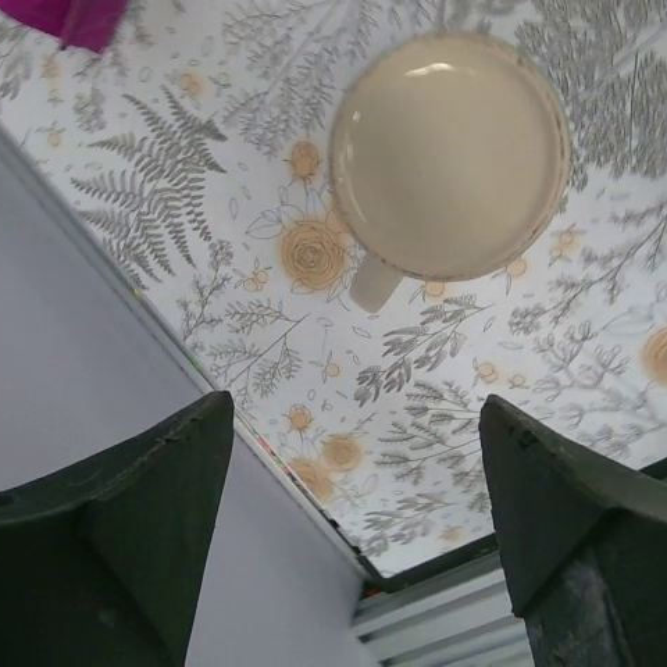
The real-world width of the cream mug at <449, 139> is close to 2.8 inches.
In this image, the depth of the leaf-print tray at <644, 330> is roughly 11.8 inches.
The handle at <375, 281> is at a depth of 13.0 inches.
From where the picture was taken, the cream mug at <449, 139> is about 6.3 inches away.
